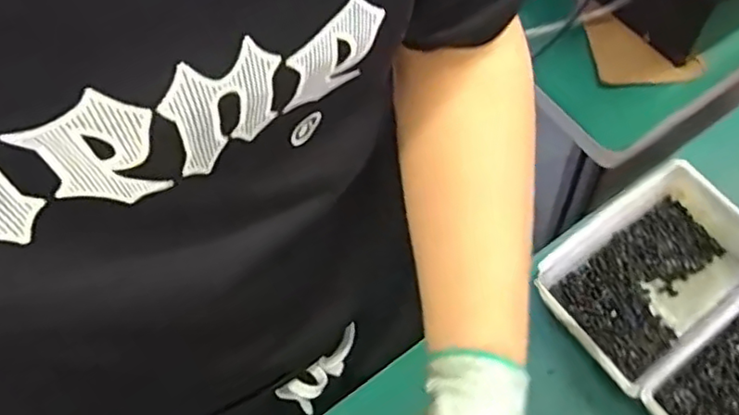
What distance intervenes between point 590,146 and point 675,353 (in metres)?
0.252

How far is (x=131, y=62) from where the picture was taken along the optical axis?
184mm

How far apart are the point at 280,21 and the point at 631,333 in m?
0.456

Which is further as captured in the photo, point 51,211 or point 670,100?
point 670,100

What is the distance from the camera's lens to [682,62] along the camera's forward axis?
65.7 cm

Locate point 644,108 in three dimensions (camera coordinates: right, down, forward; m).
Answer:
(0.304, -0.109, 0.645)

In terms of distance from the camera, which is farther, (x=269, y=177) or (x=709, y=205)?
(x=709, y=205)

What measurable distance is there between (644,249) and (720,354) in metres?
0.117

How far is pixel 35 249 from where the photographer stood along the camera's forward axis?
23.3 cm

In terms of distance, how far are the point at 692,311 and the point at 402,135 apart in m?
0.355

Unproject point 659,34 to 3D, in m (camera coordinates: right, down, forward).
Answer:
(0.323, -0.192, 0.652)

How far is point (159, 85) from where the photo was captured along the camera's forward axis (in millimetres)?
194

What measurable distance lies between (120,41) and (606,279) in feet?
1.613

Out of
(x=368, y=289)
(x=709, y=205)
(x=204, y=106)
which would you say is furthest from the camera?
(x=709, y=205)

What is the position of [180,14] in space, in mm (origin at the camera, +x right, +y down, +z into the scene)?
(-52, -54, 180)

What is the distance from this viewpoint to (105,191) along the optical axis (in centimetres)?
23.0

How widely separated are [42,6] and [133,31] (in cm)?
2.2

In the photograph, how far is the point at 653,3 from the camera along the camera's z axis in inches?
24.88

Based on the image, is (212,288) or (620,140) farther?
(620,140)

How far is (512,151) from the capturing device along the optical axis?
327 mm

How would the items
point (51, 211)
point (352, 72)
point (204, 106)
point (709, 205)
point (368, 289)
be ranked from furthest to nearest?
point (709, 205), point (368, 289), point (352, 72), point (51, 211), point (204, 106)

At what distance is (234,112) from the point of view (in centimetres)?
22.1

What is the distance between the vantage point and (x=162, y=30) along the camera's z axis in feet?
0.595
